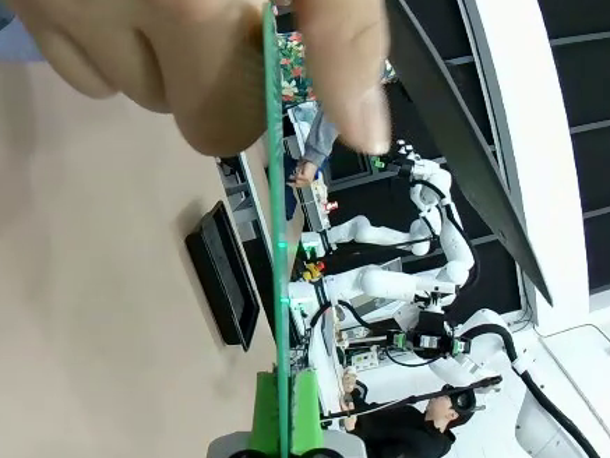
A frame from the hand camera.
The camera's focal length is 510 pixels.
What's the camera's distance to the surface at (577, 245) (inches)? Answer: It's about 177.9 inches away.
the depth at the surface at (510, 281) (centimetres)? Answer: It's 491.9 centimetres away.
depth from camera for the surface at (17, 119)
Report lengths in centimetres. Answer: Close to 32.9 centimetres.
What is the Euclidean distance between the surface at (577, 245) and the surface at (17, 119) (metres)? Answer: Roughly 5.105 metres.
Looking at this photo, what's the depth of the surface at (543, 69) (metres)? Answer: I'd say 4.175 metres.
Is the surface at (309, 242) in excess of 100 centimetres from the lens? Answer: Yes
